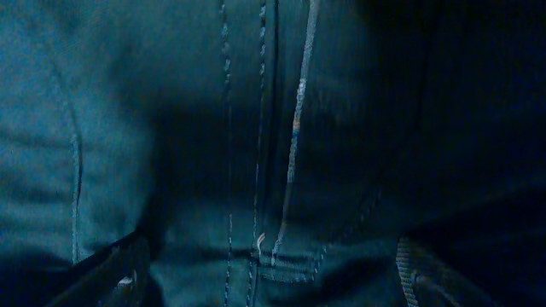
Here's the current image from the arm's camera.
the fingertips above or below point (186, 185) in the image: Below
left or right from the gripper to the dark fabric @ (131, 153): Left
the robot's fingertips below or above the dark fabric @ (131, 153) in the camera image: Below
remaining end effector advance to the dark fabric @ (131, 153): 1.1 cm
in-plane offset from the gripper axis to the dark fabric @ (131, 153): 4.6 cm to the left, then 3.3 cm up
